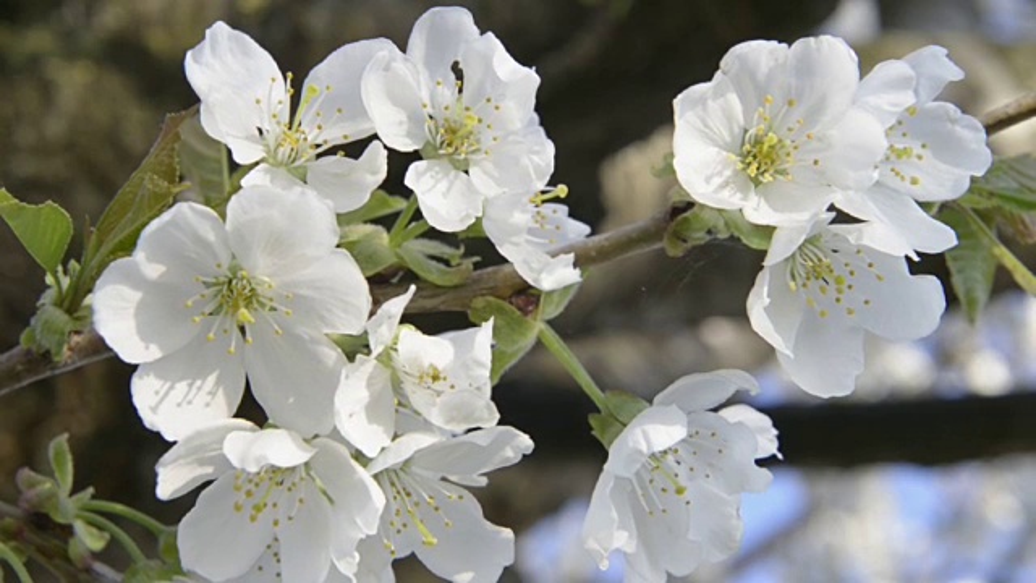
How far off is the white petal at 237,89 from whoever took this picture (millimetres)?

225

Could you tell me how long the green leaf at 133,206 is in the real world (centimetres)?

2.6

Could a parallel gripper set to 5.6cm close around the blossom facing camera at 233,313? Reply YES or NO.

YES.

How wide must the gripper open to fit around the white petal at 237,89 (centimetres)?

1.0

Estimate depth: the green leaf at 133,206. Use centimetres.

21.4

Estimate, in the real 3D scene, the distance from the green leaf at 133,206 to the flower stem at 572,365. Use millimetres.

54

